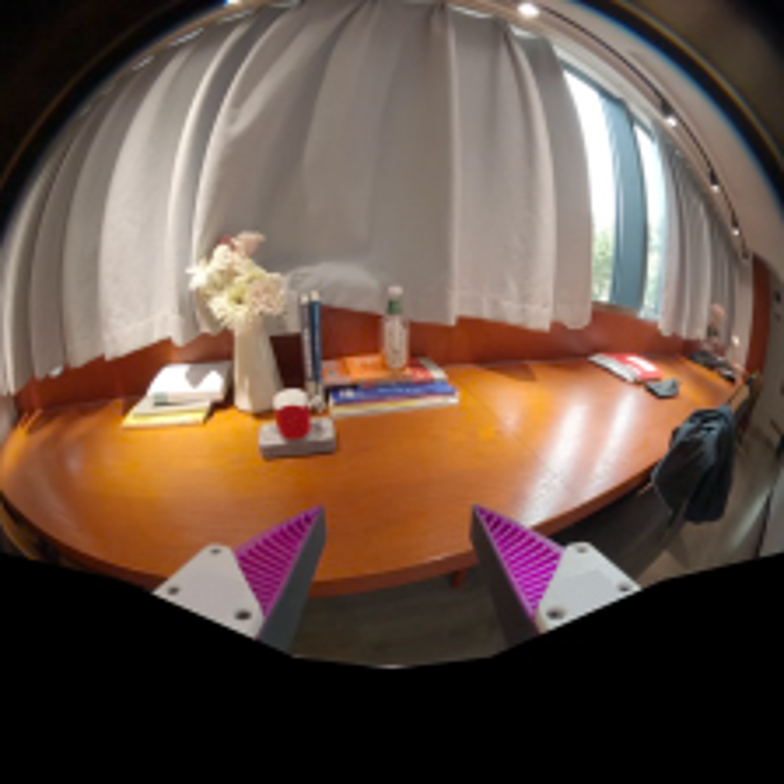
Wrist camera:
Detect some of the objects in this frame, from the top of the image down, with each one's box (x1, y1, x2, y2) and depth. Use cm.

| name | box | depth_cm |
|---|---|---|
| white flower | [186, 231, 287, 332] | 51.2 |
| clear bottle | [382, 287, 410, 371] | 68.0 |
| white vase | [234, 318, 284, 413] | 63.3 |
| book | [588, 354, 662, 385] | 88.4 |
| book | [322, 354, 448, 388] | 74.4 |
| book | [147, 360, 231, 402] | 65.7 |
| book | [329, 382, 455, 406] | 67.5 |
| book | [130, 396, 214, 416] | 59.5 |
| red round object | [276, 406, 312, 441] | 49.1 |
| book | [122, 410, 210, 427] | 58.9 |
| grey box | [259, 416, 336, 458] | 52.2 |

